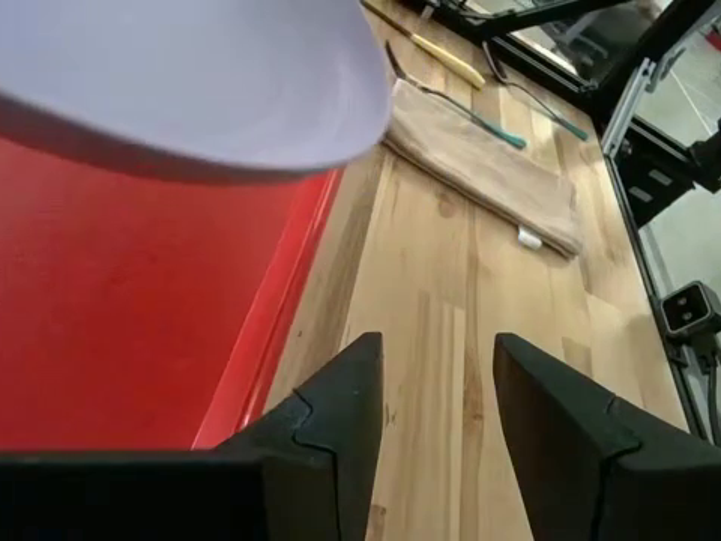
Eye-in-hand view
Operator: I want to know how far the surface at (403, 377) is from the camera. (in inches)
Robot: About 11.9in
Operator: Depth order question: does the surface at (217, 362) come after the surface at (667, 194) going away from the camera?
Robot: No
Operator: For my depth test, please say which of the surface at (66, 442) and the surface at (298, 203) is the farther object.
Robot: The surface at (298, 203)
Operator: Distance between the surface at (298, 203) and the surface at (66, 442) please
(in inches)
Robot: About 7.9in
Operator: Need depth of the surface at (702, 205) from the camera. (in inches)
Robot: About 110.9in
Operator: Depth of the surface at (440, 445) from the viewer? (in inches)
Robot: About 11.2in
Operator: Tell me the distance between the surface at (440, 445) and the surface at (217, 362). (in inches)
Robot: About 5.4in
